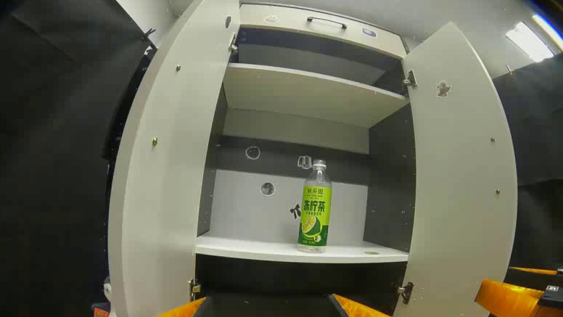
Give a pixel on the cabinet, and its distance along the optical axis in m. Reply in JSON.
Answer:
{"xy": [310, 89], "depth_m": 0.567}

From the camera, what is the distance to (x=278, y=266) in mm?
572

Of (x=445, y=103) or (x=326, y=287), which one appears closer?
(x=445, y=103)

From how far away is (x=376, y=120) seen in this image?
0.669 meters

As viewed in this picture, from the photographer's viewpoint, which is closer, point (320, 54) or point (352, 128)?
point (320, 54)

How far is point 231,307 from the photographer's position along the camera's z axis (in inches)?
16.32

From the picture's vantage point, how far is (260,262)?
56.9 cm

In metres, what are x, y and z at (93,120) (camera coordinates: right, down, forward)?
(-0.648, -0.189, 0.612)

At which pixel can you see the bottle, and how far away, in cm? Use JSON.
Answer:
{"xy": [315, 207], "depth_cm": 42.8}

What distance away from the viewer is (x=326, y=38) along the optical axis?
0.537 meters

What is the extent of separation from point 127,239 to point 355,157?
0.673 m

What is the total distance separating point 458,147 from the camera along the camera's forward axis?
0.331 m

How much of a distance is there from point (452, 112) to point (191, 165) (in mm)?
469

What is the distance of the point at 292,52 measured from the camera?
61.4 cm

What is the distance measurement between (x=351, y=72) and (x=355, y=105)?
157 mm

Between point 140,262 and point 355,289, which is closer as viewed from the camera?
point 140,262

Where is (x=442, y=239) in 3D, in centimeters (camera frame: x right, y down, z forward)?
(29.3, 14.8, 31.7)

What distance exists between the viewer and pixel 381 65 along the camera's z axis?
0.602m

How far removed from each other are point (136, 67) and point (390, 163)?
3.543 feet
